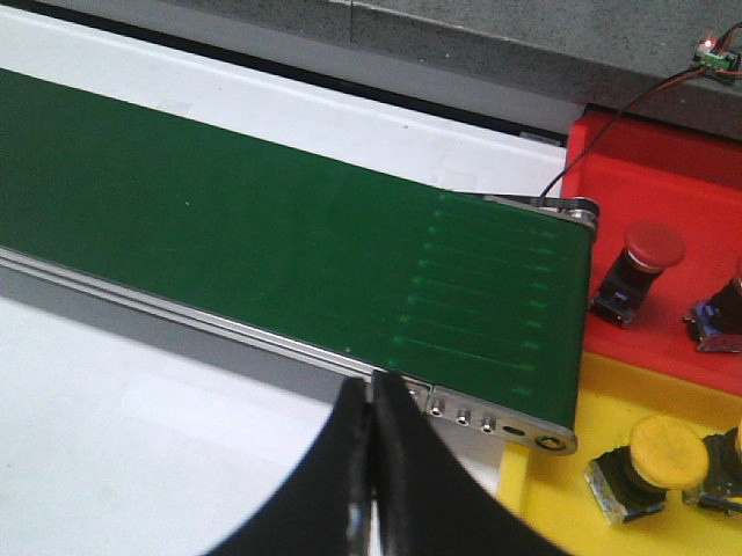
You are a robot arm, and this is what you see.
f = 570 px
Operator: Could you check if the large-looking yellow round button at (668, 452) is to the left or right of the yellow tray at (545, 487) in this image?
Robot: right
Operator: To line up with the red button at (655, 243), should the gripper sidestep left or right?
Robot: right
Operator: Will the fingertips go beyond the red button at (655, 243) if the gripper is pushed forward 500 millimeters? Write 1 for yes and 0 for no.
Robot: 1
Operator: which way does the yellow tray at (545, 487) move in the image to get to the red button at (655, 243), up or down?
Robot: up
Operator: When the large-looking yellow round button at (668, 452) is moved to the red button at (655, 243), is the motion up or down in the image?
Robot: up
